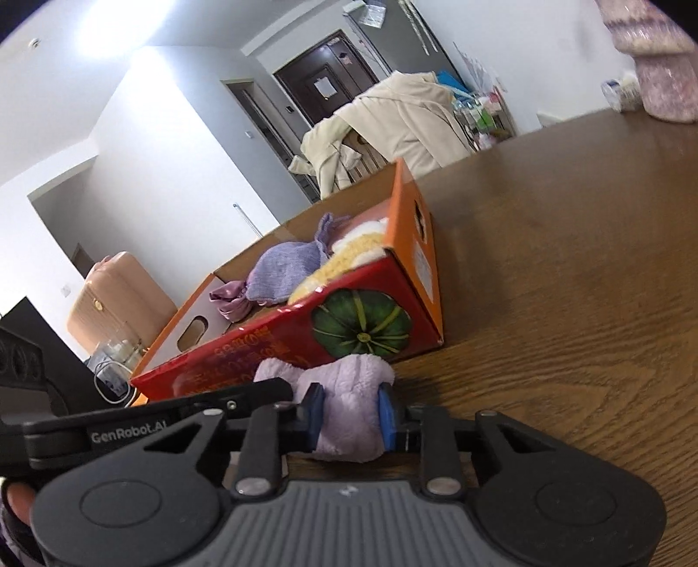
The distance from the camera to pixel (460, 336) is 0.18 metres.
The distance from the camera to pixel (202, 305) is 0.42 metres.
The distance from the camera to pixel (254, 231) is 2.85 metres.
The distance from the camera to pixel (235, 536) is 0.04 metres.
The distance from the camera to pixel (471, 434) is 0.08 metres.
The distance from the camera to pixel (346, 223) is 0.37 metres.
